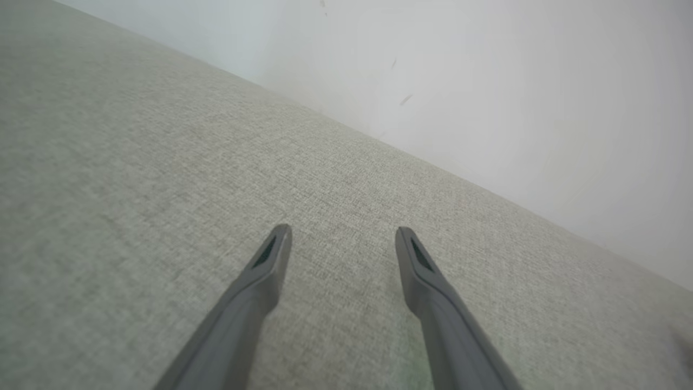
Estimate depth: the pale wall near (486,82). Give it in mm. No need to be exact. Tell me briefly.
About 217 mm.

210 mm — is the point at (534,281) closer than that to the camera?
yes

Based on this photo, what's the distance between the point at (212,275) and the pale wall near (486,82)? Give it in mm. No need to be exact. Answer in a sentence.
They're about 238 mm apart.

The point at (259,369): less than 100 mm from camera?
yes

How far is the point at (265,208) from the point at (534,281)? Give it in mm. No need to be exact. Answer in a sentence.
It comes to 130 mm.

